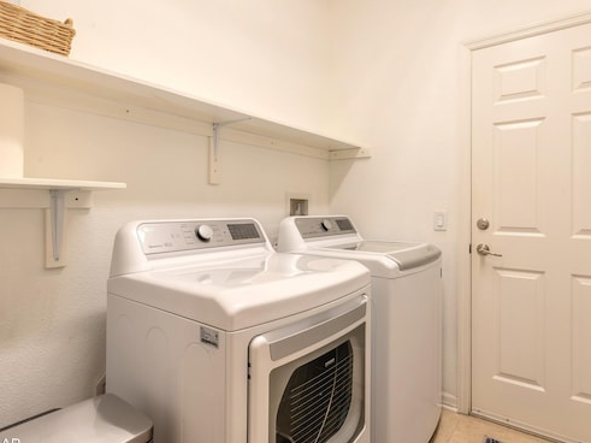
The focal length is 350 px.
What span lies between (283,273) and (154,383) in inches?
18.5

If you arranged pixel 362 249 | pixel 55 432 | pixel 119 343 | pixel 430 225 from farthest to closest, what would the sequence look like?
1. pixel 430 225
2. pixel 362 249
3. pixel 119 343
4. pixel 55 432

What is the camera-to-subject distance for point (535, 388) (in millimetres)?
1825

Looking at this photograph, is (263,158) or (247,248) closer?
(247,248)

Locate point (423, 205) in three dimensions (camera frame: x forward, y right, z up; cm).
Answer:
(215, 80, 10)

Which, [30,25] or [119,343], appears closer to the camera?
[30,25]

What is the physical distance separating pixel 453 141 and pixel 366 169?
1.91 ft

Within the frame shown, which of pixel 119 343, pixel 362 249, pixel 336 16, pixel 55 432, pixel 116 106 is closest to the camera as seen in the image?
pixel 55 432

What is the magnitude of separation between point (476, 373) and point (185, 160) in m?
1.96

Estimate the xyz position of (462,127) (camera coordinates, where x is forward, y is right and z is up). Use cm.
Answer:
(198, 98, 55)

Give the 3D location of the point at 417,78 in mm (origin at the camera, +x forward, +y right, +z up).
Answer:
(2163, 773, 908)

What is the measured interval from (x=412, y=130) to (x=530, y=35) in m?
0.76

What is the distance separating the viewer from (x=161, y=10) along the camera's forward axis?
154 centimetres

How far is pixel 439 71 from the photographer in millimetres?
2076

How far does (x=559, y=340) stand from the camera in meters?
1.76

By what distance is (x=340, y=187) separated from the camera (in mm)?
2534

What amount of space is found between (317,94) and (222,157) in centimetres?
103

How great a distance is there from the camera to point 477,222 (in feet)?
6.47

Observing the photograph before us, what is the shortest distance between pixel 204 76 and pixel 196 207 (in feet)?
2.14

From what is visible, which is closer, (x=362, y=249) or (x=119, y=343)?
(x=119, y=343)

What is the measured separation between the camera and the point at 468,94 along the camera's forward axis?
1968 mm

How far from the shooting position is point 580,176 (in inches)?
66.2

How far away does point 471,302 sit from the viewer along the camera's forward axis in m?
1.99
